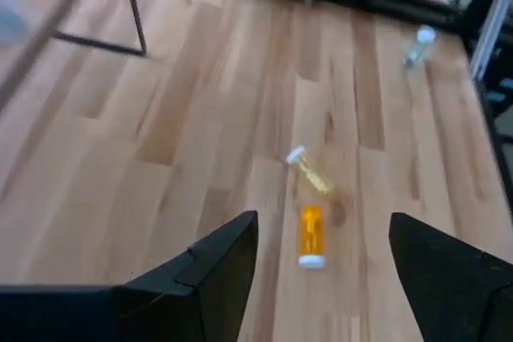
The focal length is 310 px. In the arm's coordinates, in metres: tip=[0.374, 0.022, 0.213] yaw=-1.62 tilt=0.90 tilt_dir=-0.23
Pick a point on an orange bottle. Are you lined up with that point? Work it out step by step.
Orange bottle: at (310, 236)
Spot straight below the gripper: (262, 308)
Error right in the picture ≈ 0.045 m
Error up in the picture ≈ 0.070 m
Picture right, in the arm's axes = (cos(yaw), sin(yaw)) = (cos(-1.62), sin(-1.62)) = (-0.049, -0.999)
Picture up, in the arm's axes = (-sin(yaw), cos(yaw)) = (0.999, -0.049)
Move = error right · picture right + error up · picture up = 0.045 · (-0.049, -0.999) + 0.070 · (0.999, -0.049) = (0.068, -0.048) m
Goal = tip + move = (0.374, 0.022) + (0.068, -0.048) = (0.442, -0.026) m
Distance to move = √(0.068² + (-0.048)²) = 0.083 m
Lined up (within 0.02 m)? 0.083 ≥ 0.02, so no
